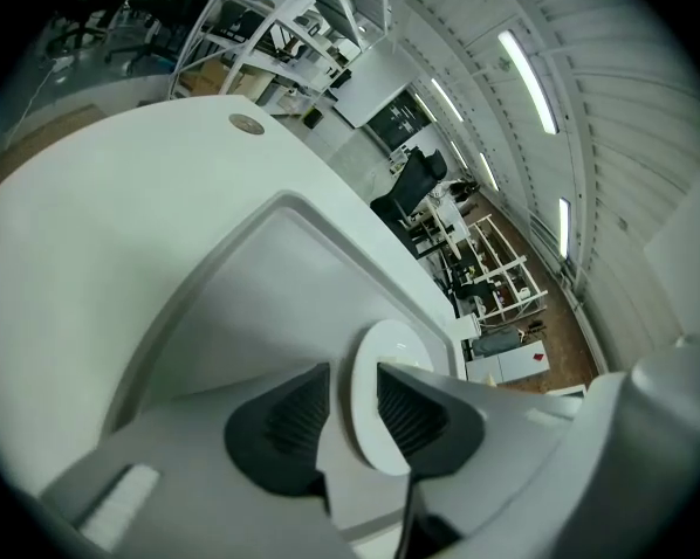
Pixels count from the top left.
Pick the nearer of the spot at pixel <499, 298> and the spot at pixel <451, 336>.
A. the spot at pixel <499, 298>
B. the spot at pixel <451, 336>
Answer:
B
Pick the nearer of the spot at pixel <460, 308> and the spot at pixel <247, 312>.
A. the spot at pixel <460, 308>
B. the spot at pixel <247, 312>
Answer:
B
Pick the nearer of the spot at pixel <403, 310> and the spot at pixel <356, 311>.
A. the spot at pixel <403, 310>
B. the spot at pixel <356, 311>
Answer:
B
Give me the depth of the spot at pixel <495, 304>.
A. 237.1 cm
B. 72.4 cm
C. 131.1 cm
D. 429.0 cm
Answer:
A
